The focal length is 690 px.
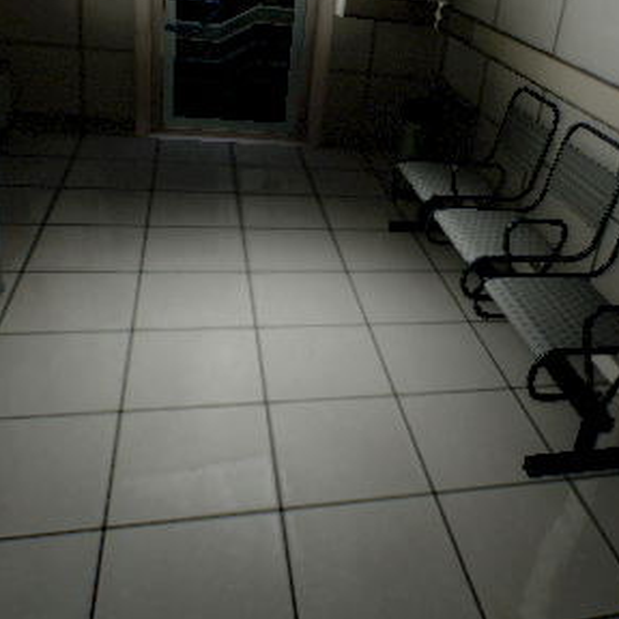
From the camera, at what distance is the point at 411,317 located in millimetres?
3259

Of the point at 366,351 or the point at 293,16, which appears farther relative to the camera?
the point at 293,16

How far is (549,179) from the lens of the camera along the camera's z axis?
127 inches

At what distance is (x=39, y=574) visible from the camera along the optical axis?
205 cm

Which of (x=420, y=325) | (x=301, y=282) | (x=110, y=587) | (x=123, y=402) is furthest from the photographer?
(x=301, y=282)

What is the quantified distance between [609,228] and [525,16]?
1463 mm

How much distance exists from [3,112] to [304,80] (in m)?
2.03

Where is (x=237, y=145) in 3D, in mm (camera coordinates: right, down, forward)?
(-507, -1247, 5118)

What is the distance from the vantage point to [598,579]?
2.09m

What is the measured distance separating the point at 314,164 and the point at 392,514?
124 inches

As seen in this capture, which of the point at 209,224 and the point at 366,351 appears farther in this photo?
the point at 209,224

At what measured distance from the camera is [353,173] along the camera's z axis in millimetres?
4846

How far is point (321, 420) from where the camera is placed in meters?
2.62

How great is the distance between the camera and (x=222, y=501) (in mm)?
2280

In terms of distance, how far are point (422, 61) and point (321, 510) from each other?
382 centimetres

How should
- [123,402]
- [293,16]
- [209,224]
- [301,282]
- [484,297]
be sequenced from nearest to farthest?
[123,402], [484,297], [301,282], [209,224], [293,16]

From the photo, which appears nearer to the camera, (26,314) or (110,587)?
(110,587)

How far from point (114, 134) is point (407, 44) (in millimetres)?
2229

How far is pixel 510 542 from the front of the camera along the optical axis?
2.19 meters

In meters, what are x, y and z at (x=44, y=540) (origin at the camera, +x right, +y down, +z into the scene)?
(-0.70, 0.61, 2.14)

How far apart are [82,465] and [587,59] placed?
266 cm

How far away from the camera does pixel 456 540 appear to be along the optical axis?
2190 millimetres

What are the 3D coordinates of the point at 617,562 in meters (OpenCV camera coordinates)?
(0.96, 0.77, 2.14)
